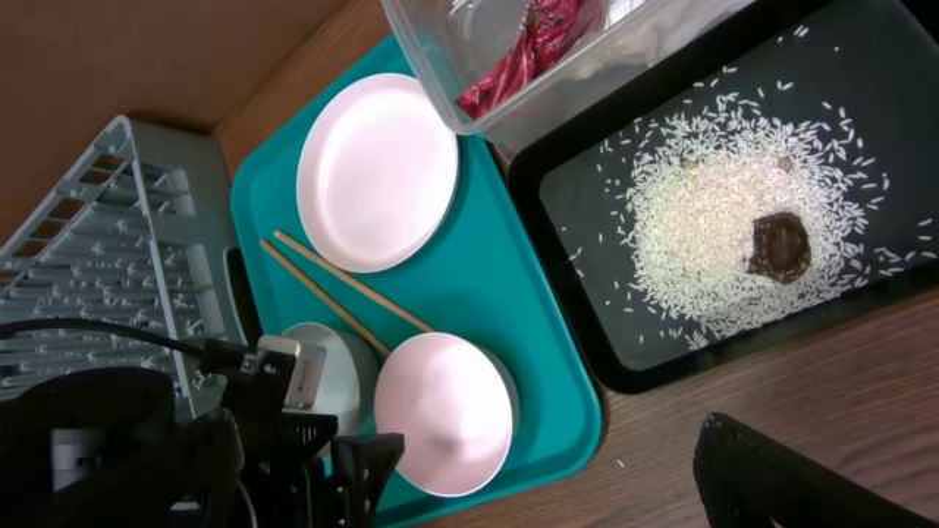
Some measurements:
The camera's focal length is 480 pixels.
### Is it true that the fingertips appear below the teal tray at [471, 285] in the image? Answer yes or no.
yes

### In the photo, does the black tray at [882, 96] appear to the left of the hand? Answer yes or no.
no

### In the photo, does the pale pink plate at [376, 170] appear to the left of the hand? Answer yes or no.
yes

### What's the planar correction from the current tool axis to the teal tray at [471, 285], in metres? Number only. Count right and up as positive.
(0.003, -0.115)

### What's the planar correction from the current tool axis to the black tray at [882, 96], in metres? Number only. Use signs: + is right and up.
(0.249, 0.044)

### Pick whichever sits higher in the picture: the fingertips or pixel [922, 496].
the fingertips

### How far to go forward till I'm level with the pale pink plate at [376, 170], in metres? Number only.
0.379

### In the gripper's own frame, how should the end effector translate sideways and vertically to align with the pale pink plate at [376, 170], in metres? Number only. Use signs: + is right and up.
(-0.088, -0.039)

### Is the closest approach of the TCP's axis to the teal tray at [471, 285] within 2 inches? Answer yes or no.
no

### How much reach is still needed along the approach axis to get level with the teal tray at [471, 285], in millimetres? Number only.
288

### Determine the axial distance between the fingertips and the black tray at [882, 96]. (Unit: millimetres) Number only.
229

